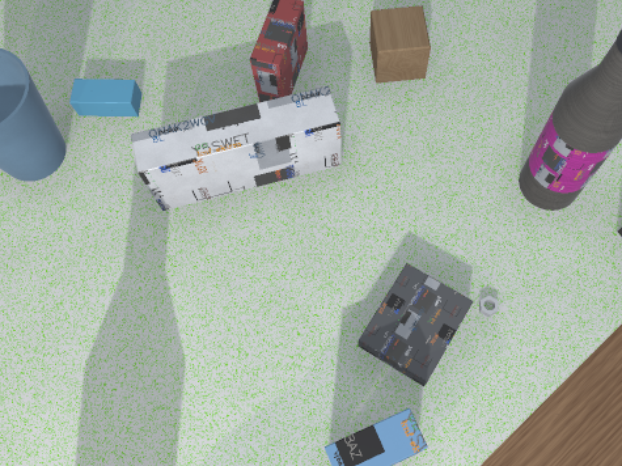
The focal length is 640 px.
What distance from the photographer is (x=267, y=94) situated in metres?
0.667

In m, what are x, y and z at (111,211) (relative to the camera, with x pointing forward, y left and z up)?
(0.649, 0.197, 0.021)

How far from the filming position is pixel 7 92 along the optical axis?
63.9cm

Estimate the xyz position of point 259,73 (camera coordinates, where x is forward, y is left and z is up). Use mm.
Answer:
(636, 50, 156)

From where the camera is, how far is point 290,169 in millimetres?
634

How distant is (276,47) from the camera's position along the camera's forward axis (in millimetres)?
621

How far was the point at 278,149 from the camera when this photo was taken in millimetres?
594

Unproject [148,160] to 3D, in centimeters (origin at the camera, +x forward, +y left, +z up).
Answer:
(57.4, 14.2, 6.4)

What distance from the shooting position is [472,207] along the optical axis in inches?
24.75

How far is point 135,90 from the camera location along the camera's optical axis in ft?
2.225

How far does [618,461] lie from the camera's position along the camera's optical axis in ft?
4.015

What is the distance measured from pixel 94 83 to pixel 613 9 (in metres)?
0.570

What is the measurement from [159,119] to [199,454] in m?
0.342

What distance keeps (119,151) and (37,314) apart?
0.182 m

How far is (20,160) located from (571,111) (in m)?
0.492

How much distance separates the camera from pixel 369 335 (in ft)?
1.829
